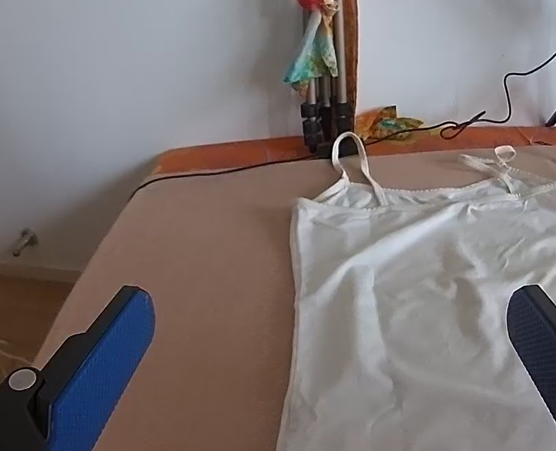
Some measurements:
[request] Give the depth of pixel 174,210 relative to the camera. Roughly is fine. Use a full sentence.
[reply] From the viewpoint of this photo, pixel 174,210 is 22 inches away.
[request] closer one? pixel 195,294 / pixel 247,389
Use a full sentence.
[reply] Of the two, pixel 195,294 and pixel 247,389, the one nearest the camera is pixel 247,389.
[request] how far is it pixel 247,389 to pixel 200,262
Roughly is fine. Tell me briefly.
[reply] As the crow flies, pixel 247,389 to pixel 200,262 is 7 inches.
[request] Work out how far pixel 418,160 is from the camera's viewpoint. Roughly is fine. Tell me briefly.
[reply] By my estimate, pixel 418,160 is 22 inches from the camera.
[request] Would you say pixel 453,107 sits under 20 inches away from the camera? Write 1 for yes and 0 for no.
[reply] 0
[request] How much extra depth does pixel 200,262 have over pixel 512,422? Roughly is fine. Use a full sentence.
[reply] Along the optical axis, pixel 200,262 is offset behind pixel 512,422 by 9 inches.
